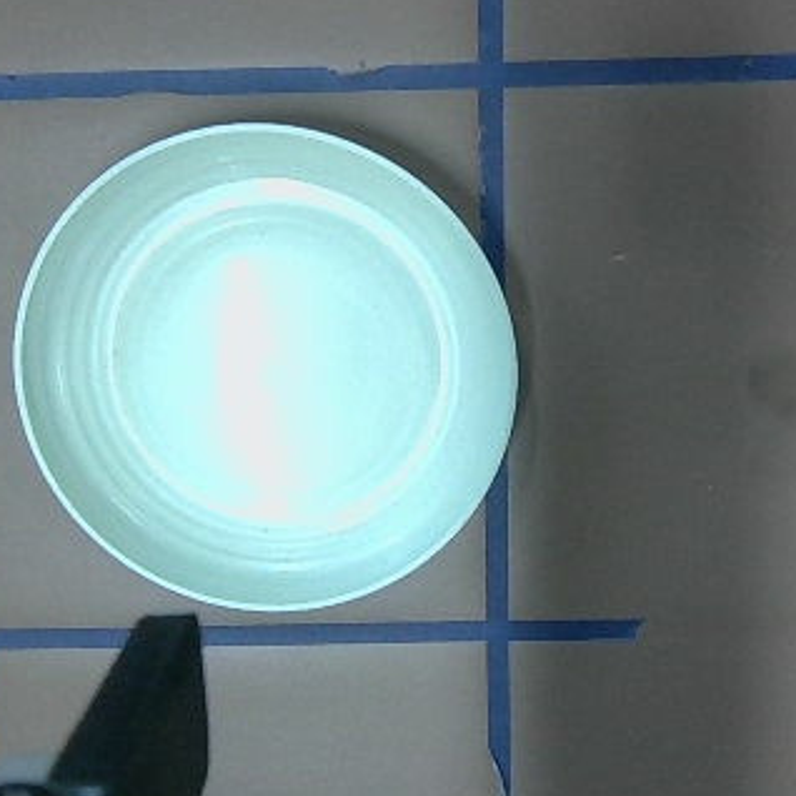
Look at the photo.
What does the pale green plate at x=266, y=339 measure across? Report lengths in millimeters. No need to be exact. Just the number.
196
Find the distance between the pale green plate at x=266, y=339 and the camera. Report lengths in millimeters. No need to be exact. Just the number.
470
